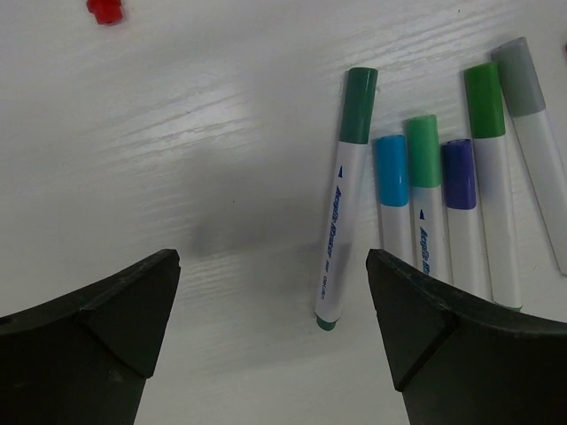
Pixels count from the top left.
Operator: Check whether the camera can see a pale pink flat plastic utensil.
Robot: nope
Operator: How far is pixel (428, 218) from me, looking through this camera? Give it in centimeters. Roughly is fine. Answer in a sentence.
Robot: Seen from the camera, pixel (428, 218) lies at a depth of 16 centimetres.
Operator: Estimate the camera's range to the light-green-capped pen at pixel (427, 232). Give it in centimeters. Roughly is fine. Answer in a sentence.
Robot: The light-green-capped pen at pixel (427, 232) appears at a camera distance of 16 centimetres.
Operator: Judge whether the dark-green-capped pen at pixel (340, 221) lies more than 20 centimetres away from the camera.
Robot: nope
